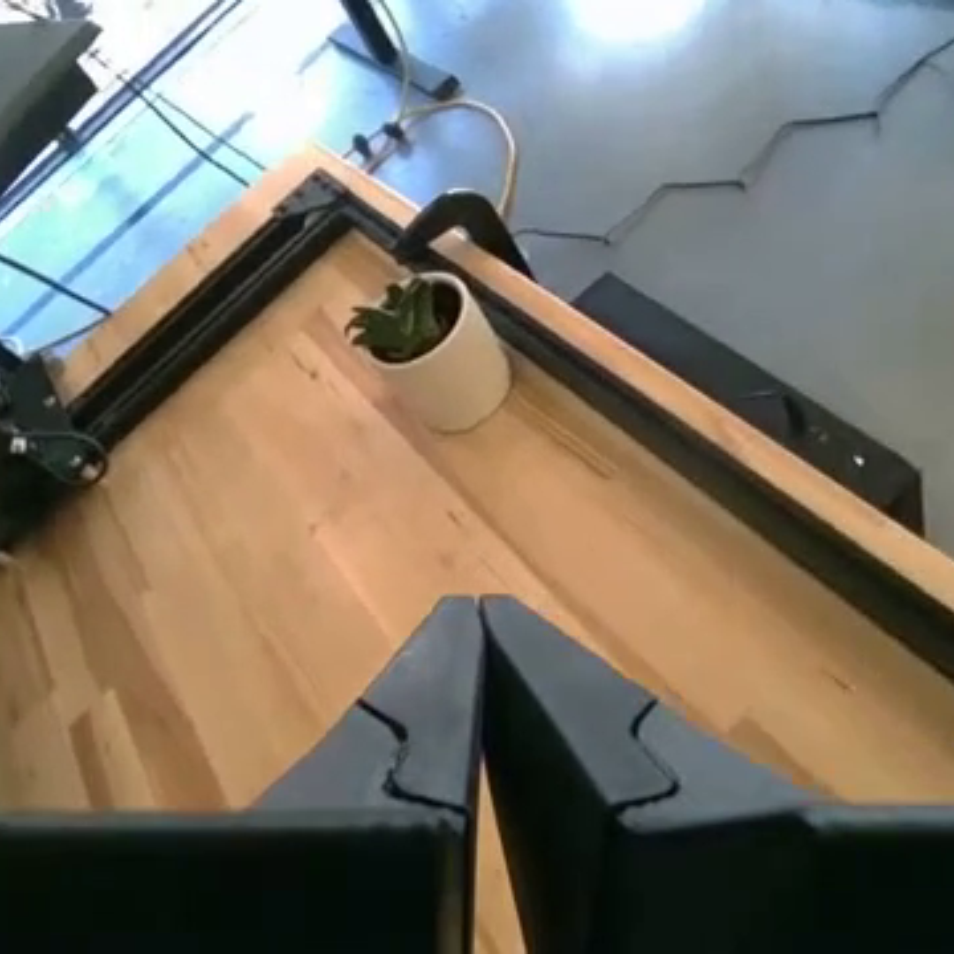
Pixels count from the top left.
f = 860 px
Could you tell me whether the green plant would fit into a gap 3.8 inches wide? Yep
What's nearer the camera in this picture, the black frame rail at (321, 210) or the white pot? The white pot
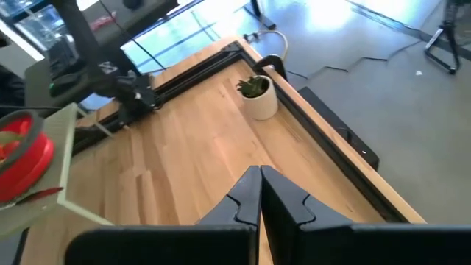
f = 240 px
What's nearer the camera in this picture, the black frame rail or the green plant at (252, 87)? The green plant
